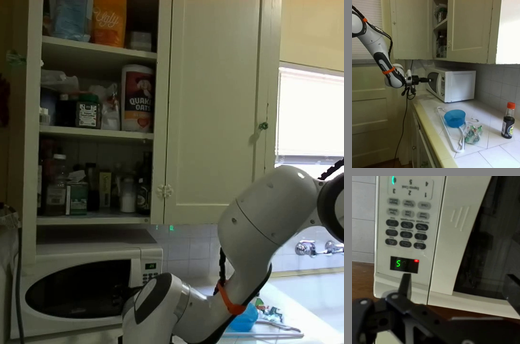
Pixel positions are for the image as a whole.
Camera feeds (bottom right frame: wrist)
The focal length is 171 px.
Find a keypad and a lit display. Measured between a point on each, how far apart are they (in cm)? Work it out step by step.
Keypad: pixel (407, 225), depth ≈ 19.4 cm
Lit display: pixel (408, 265), depth ≈ 20.8 cm
Gap in the image plane ≈ 4.7 cm
Depth gap = 20.8 − 19.4 = 1.4 cm
Straight-line distance = √(gap in the image plane² + depth gap²) = √(4.7² + 1.4²) = 4.9 cm
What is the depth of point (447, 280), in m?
0.22
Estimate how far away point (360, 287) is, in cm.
41.6
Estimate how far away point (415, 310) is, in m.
0.09
